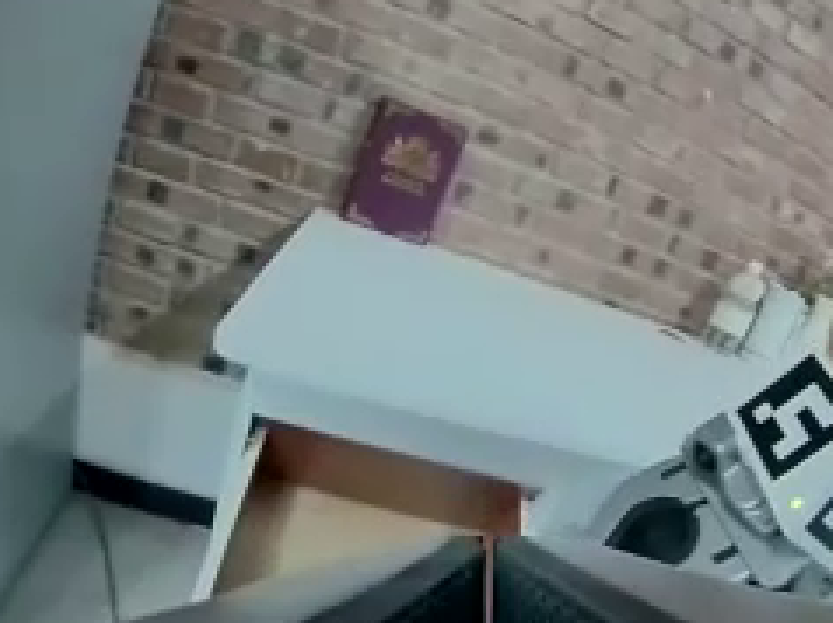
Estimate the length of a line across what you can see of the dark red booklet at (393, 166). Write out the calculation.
True span ≈ 16.6 cm
Endpoints: (355, 154), (448, 185)
Span in the image = sqrt((448 - 355)^2 + (185 - 154)^2) = 98 px
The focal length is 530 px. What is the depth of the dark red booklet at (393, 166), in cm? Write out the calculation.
Depth = focal length * true span / span in the image = 530 * 16.6 / 98 = 89.8 cm
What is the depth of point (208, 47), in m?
0.797
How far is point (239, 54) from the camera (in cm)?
81.1
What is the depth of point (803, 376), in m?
0.249
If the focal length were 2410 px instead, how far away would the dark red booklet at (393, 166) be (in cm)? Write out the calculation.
Depth = focal length * true span / span in the image = 2410 * 16.6 / 98 = 408.2 cm
